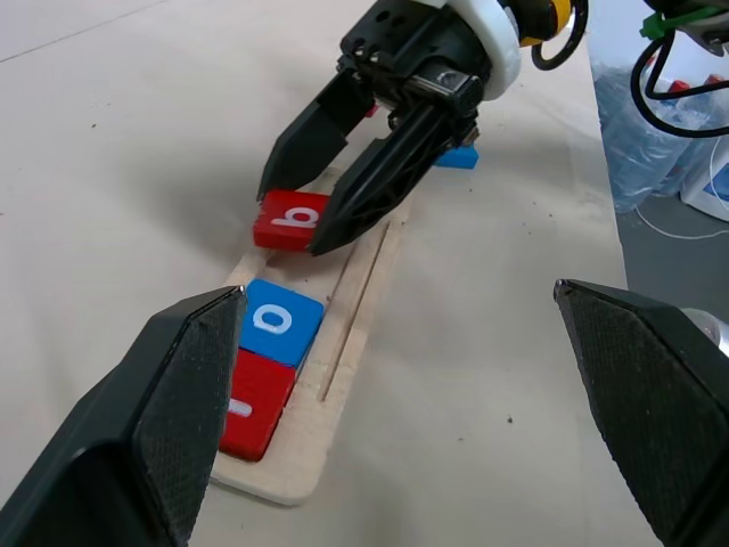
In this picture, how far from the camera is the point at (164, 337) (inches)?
Depth: 2.8 in.

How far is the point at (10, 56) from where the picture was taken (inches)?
It's roughly 10.6 in from the lens.

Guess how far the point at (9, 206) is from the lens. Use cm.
Roughly 18.9 cm from the viewpoint.

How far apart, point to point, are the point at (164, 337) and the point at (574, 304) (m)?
Looks like 0.079 m.

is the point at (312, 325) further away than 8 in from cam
No

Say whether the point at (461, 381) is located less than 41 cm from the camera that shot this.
Yes

